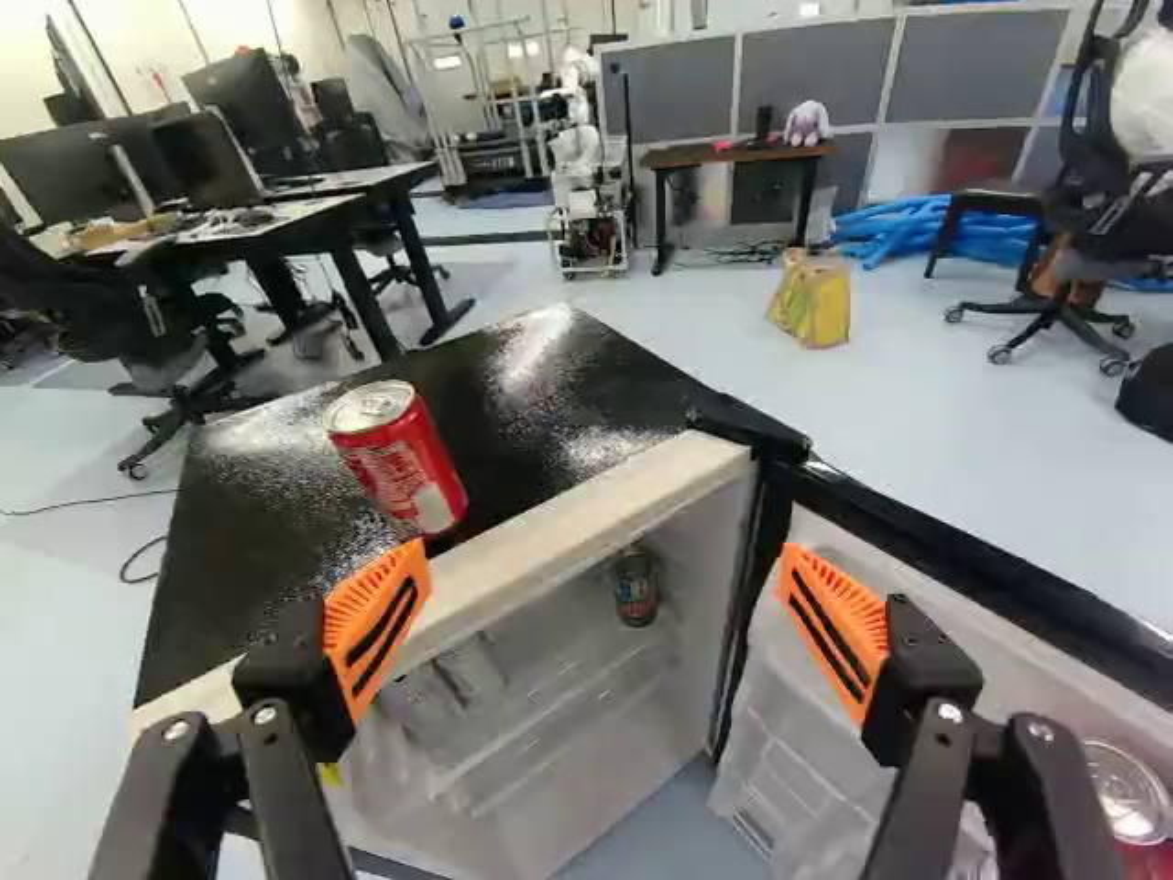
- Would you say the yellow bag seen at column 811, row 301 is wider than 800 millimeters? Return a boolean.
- False
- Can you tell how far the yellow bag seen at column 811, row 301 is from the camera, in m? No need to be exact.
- 1.93 meters.
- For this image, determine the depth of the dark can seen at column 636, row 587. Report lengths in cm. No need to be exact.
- 60 centimeters.
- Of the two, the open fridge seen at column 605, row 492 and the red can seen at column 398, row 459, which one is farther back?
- The open fridge.
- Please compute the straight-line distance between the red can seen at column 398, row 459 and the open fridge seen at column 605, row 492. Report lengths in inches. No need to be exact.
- 6 inches.
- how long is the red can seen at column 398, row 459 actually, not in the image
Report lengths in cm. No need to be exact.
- 11 centimeters.
